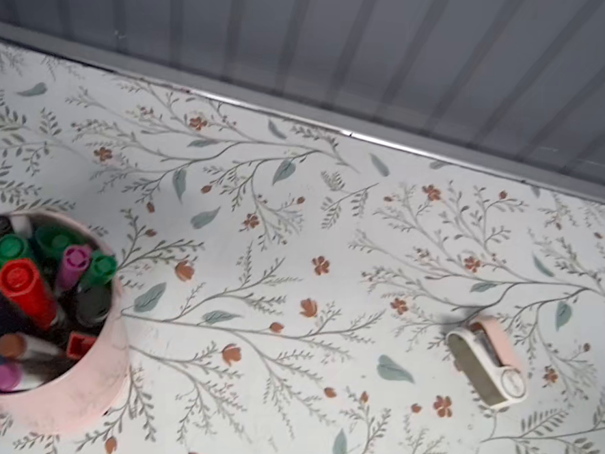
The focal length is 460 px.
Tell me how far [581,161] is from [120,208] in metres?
0.499

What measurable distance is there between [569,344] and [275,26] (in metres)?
0.382

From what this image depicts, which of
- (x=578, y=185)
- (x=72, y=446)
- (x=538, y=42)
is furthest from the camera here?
(x=578, y=185)

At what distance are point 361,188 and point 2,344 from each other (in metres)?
0.340

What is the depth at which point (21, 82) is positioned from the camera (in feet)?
1.345

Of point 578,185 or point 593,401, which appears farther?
point 578,185

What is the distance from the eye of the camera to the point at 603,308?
0.463 metres

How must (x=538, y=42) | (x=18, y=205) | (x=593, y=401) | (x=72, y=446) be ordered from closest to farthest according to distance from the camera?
1. (x=72, y=446)
2. (x=18, y=205)
3. (x=593, y=401)
4. (x=538, y=42)

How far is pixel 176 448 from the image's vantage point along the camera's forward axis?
0.303 metres

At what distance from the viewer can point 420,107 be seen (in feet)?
1.696

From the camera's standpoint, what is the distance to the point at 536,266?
0.466 m

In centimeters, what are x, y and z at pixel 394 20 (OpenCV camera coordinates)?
(7.9, -17.3, 43.7)

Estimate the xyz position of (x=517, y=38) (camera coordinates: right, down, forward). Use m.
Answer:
(0.188, -0.155, 0.443)

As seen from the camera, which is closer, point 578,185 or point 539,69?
point 539,69

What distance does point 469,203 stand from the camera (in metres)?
0.482

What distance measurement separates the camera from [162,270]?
36.1 cm

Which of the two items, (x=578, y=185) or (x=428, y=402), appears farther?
(x=578, y=185)

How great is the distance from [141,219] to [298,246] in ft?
0.450

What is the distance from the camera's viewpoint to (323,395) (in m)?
0.349

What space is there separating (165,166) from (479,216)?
30.8 centimetres

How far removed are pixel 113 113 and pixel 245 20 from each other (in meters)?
0.150

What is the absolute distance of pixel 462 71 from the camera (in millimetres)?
476

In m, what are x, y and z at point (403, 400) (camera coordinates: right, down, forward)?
(0.077, 0.128, 0.365)
